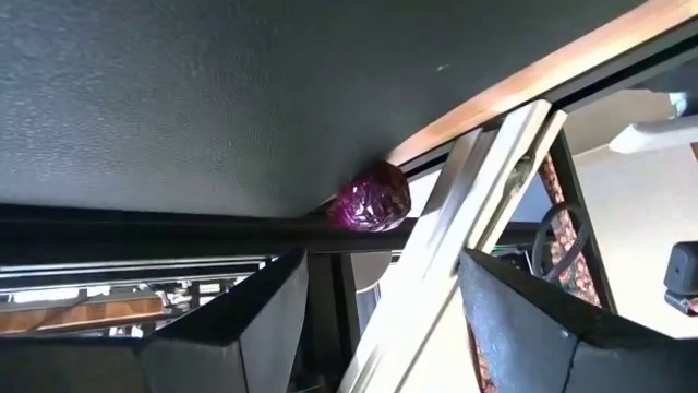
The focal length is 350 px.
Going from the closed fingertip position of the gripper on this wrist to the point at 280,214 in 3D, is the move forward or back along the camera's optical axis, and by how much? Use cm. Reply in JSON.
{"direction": "forward", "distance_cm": 3.5}

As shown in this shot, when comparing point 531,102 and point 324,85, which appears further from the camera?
point 531,102

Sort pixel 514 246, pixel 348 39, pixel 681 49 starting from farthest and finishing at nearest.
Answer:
pixel 514 246
pixel 681 49
pixel 348 39

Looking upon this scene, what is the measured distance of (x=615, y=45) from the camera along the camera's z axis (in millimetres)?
72

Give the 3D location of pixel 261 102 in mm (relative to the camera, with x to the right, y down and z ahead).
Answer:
(-18, -19, 69)

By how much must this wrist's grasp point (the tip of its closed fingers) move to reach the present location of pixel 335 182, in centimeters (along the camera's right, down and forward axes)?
(-1.6, -2.5, 1.1)

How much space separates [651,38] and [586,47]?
0.57 inches

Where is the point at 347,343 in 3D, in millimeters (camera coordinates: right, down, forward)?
(-2, 61, 151)

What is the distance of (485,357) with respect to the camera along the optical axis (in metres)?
0.09

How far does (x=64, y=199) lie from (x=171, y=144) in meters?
0.04

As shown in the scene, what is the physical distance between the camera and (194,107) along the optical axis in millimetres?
66

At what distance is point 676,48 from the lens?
0.08 metres

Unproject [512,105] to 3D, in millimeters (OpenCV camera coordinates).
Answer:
(41, -24, 89)

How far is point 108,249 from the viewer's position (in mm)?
109

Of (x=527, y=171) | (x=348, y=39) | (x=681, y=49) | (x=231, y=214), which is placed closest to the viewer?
(x=348, y=39)

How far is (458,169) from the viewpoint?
0.11 meters

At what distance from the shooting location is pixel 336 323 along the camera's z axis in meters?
0.15

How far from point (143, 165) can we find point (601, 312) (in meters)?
0.10

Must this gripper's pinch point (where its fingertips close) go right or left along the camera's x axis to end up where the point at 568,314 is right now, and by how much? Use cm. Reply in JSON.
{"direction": "right", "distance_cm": 3.0}

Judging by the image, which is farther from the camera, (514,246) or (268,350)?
(514,246)

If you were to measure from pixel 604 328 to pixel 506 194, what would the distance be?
49 millimetres

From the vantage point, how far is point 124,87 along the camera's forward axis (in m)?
0.06

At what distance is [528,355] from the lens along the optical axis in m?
0.07

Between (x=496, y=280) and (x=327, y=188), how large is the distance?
65 millimetres

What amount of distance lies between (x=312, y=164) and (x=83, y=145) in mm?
53

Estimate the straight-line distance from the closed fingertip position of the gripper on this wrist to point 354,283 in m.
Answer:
0.06
